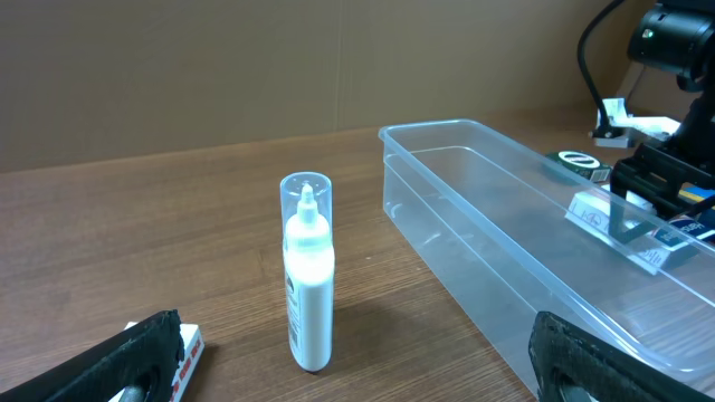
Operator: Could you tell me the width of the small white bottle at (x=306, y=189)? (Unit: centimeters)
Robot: About 3 centimeters
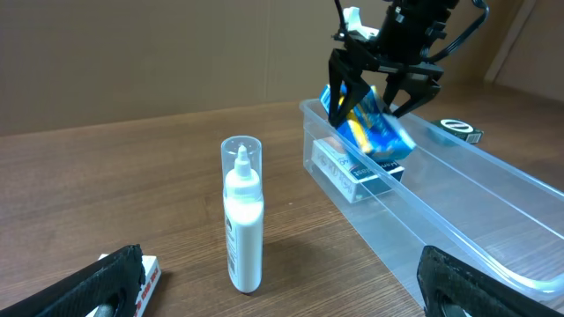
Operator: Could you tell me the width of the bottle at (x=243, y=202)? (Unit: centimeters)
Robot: About 3 centimeters
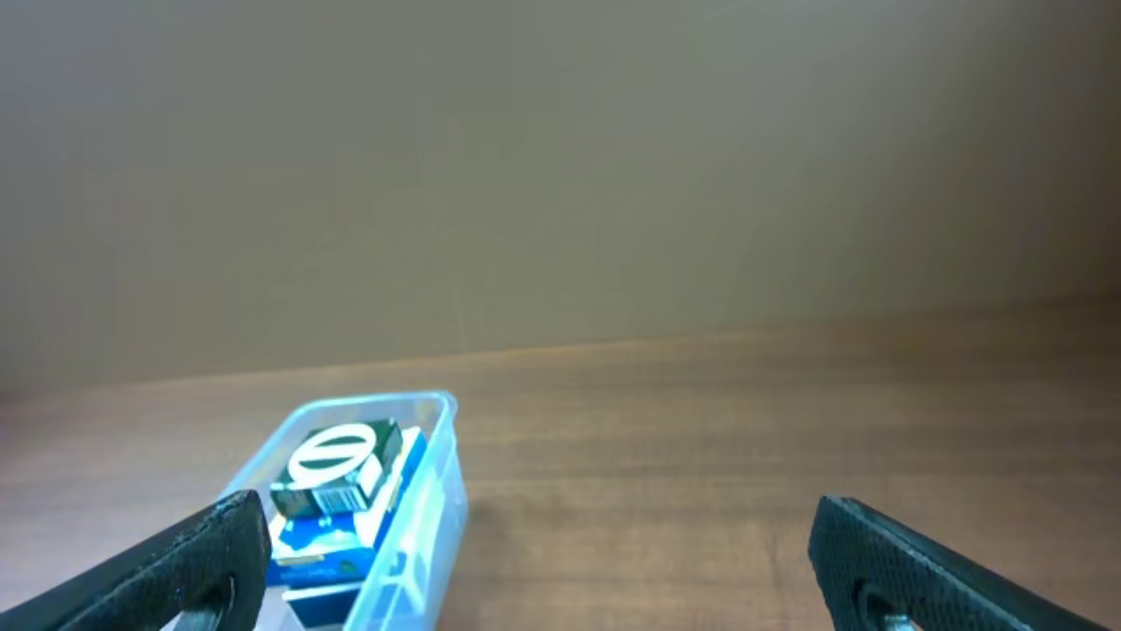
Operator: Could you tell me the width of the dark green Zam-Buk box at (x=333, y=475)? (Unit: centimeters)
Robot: About 7 centimeters
